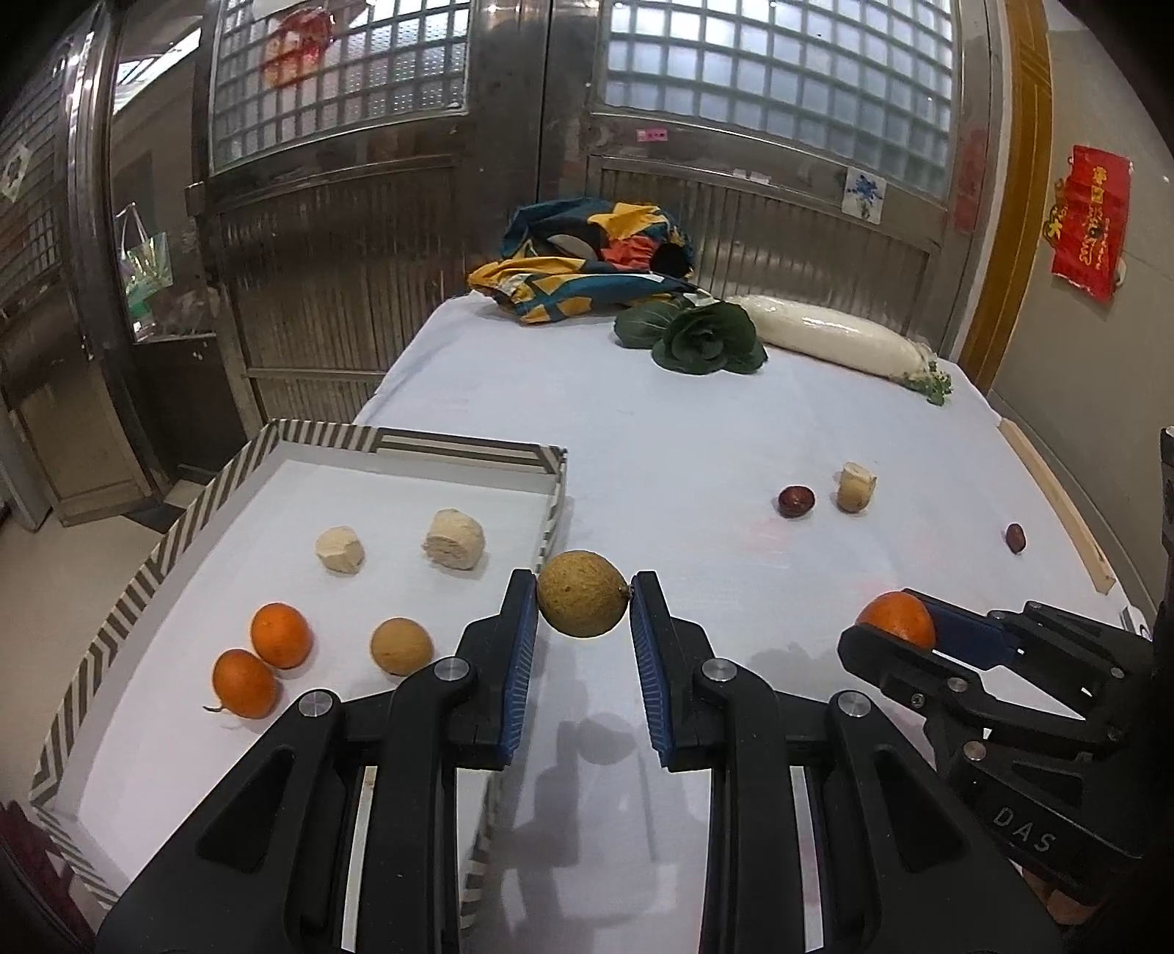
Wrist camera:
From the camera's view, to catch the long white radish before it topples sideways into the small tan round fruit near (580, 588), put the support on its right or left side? Left.
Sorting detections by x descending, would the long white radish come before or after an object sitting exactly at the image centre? Before.
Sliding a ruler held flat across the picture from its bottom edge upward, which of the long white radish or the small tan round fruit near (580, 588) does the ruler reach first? The small tan round fruit.
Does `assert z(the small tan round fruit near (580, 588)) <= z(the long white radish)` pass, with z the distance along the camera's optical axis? Yes.
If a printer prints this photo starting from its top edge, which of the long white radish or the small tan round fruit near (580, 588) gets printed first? The long white radish.
